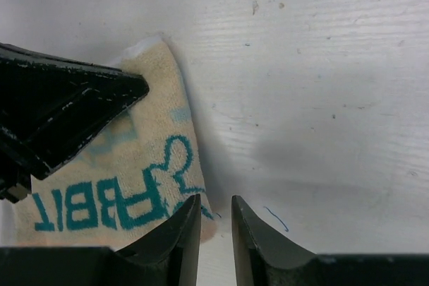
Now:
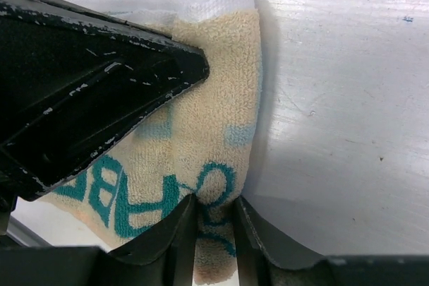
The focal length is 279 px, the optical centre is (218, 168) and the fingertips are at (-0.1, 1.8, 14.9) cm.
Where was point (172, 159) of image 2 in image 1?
[143, 153]
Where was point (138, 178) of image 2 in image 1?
[124, 175]
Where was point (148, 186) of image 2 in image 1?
[133, 179]
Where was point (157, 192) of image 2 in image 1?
[141, 182]
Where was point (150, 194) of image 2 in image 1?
[137, 185]
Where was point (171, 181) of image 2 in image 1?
[148, 172]
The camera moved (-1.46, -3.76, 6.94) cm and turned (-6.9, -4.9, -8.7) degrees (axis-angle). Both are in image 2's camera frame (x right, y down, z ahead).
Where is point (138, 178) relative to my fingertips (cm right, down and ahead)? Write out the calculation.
Match in image 1: (124, 175)
Lens distortion: small
Without the rotation = (124, 175) rotated by (6.9, 4.9, 8.7) degrees = (152, 129)
Shift in y = 129 − 178 = -49 px
Pixels from centre = 129 − 168 = -39 px
Depth = (focal length × move down − pixels from centre × move ahead) ÷ shift = (279 × (-3.76) − (-39) × 6.94) ÷ (-49) = (-1049.04 − (-270.66)) ÷ (-49) = -778.38 ÷ (-49) = 15.9 cm
Right of the camera = (x − centre x) × depth ÷ focal length = (138 − 218) × 15.9 ÷ 279 = -4.6 cm
Down from the camera = (y − centre y) × depth ÷ focal length = (178 − 168) × 15.9 ÷ 279 = 0.6 cm
From the fingertips = (right, down, depth) − fingertips = (-4.6, 0.6, 15.9) − (-0.1, 1.8, 14.9) = (-4.5, -1.2, 1.0) cm
Between the fingers? no
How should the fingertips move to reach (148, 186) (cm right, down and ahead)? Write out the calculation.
Match in image 1: (133, 179)
Lens distortion: small
Without the rotation = (133, 179) rotated by (6.9, 4.9, 8.7) degrees = (160, 135)
Shift in y = 135 − 186 = -51 px
Pixels from centre = 135 − 168 = -33 px
Depth = (focal length × move down − pixels from centre × move ahead) ÷ shift = (279 × (-3.76) − (-33) × 6.94) ÷ (-51) = (-1049.04 − (-229.02)) ÷ (-51) = -820.02 ÷ (-51) = 16.1 cm
Right of the camera = (x − centre x) × depth ÷ focal length = (148 − 218) × 16.1 ÷ 279 = -4.0 cm
Down from the camera = (y − centre y) × depth ÷ focal length = (186 − 168) × 16.1 ÷ 279 = 1.0 cm
From the fingertips = (right, down, depth) − fingertips = (-4.0, 1.0, 16.1) − (-0.1, 1.8, 14.9) = (-3.9, -0.8, 1.2) cm
Between the fingers? maybe
